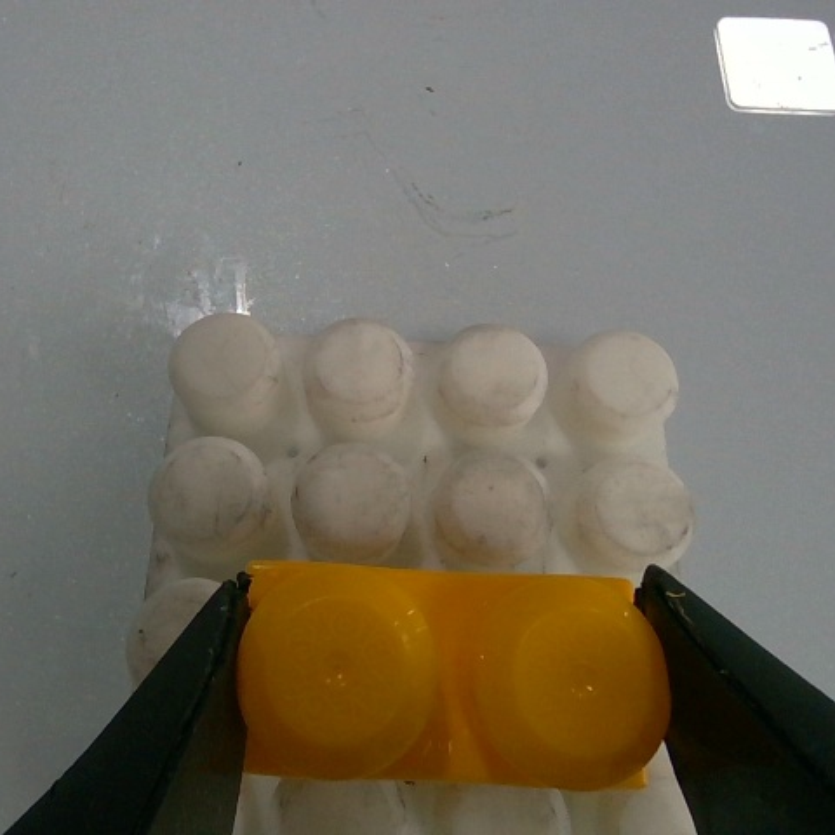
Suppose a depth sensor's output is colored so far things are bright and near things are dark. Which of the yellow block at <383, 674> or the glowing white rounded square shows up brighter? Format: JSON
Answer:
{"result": "the glowing white rounded square"}
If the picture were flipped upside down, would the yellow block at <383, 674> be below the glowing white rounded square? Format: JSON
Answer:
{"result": "no"}
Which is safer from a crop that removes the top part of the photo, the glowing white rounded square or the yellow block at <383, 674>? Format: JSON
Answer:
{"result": "the yellow block"}
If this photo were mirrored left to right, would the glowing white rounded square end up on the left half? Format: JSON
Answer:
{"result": "yes"}
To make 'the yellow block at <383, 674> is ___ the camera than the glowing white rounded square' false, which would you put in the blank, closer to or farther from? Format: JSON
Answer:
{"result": "farther from"}
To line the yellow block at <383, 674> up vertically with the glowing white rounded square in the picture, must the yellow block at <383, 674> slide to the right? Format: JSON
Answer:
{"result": "yes"}
